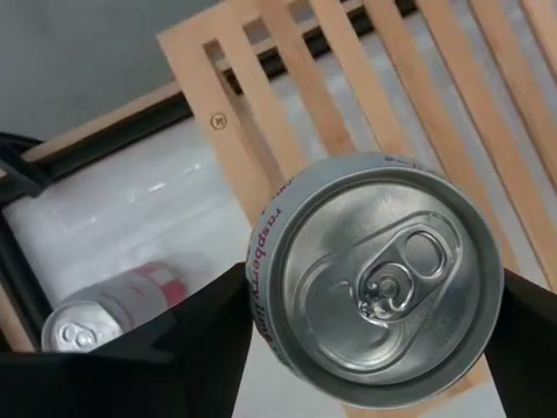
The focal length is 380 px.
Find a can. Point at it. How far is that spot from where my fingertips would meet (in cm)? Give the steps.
Where the fingertips would meet: at (353, 278), depth ≈ 11.0 cm
Can: at (376, 271), depth ≈ 8.3 cm
Forward = object depth - fingertip depth = 8.3 - 11.0 = -2.7 cm
Right of the fingertips ≈ 0.3 cm
Down from the fingertips ≈ -0.6 cm
Distance = sqrt(forward^2 + right^2 + down^2) = sqrt((-2.7)^2 + 0.3^2 + (-0.6)^2) = 2.8 cm
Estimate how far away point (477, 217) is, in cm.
8.3
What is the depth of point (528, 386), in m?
0.071
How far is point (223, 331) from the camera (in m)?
0.079
